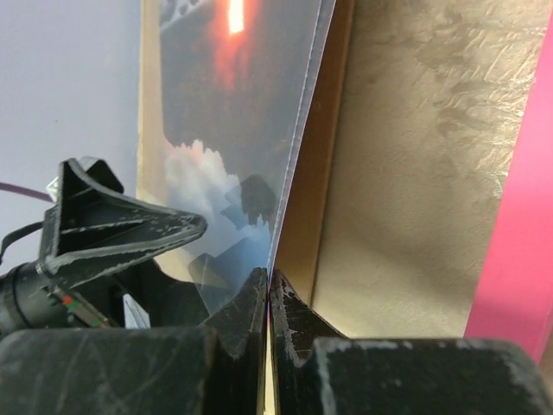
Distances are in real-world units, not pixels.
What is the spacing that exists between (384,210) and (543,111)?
0.08 m

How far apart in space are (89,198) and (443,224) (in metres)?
0.20

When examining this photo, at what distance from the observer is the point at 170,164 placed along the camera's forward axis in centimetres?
37.2

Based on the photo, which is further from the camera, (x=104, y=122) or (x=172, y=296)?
(x=104, y=122)

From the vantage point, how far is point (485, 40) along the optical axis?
129 mm

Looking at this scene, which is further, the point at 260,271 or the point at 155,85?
the point at 155,85

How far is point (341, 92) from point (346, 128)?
0.69 inches

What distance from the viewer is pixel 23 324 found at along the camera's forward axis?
231mm

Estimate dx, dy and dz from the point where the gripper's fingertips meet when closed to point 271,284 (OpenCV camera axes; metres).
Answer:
(0.002, -0.003, -0.026)

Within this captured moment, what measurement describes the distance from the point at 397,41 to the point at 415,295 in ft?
0.35

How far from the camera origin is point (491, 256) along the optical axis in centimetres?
11.7

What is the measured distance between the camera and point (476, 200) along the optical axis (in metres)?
0.14

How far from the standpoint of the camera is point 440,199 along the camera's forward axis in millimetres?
148

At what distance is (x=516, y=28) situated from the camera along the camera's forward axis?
0.398 ft

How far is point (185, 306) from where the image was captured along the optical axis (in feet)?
0.94

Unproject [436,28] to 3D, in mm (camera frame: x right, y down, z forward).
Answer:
(61, -68, 143)

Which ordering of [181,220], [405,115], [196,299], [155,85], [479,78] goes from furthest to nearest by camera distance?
[155,85] > [196,299] > [181,220] > [405,115] > [479,78]

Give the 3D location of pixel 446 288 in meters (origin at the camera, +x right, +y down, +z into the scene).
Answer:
(0.068, 0.032, 0.149)

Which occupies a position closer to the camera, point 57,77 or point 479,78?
point 479,78

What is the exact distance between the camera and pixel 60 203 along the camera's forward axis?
0.724 feet

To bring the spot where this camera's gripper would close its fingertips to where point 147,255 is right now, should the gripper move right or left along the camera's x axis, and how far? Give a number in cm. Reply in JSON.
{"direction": "left", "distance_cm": 6.8}

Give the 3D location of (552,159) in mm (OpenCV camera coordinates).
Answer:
(74, -13, 101)

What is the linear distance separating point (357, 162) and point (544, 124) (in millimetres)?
86

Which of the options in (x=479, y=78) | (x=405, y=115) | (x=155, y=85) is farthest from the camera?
(x=155, y=85)

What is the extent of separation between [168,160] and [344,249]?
0.24 metres

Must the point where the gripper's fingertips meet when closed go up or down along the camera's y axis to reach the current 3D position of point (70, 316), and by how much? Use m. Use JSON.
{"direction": "down", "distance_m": 0.035}

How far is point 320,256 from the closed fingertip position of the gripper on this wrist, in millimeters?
67
